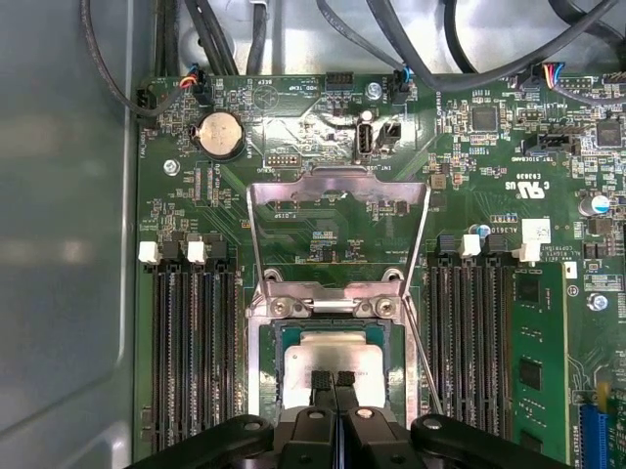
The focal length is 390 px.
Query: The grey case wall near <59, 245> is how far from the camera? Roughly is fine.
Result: 13 cm
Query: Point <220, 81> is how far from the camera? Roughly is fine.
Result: 18 cm
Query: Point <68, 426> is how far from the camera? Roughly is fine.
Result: 13 cm
